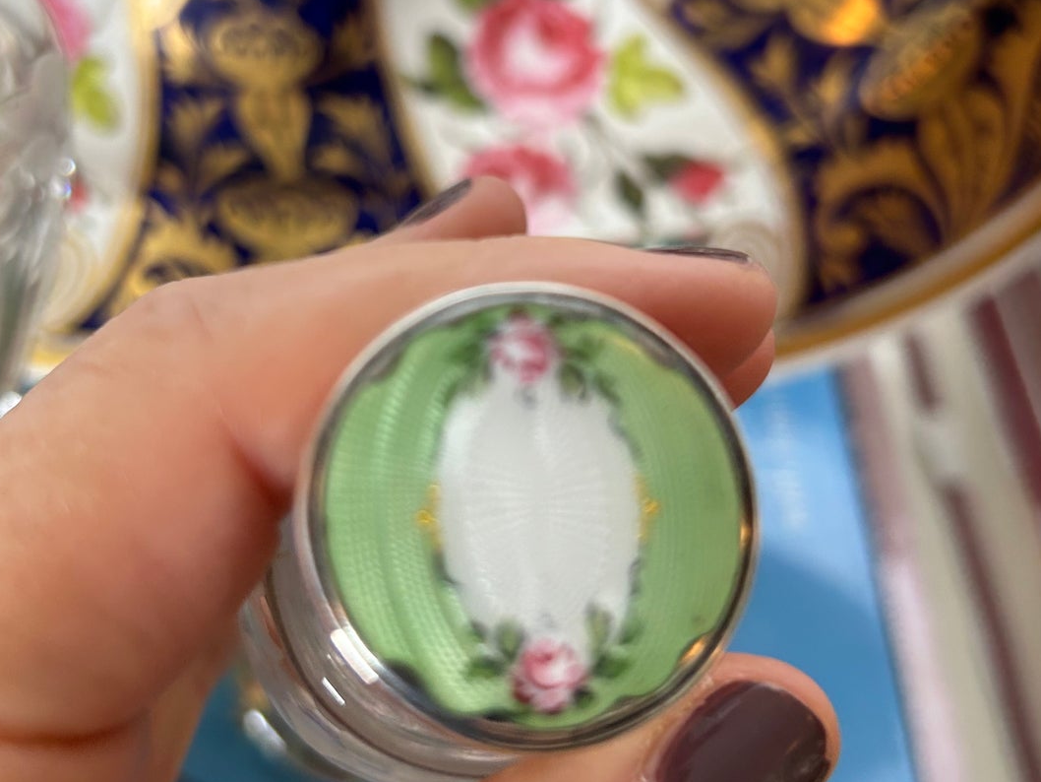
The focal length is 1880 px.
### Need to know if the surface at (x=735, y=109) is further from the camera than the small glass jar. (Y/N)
Y.

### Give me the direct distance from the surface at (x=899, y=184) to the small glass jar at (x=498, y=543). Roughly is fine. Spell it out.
One hundred thirty-six millimetres.

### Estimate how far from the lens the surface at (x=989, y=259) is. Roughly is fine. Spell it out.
Two hundred seventy-nine millimetres.

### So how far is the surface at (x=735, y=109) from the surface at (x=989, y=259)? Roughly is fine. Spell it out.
Forty-four millimetres.

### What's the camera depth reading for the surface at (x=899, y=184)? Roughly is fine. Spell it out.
Two hundred eighty-one millimetres.

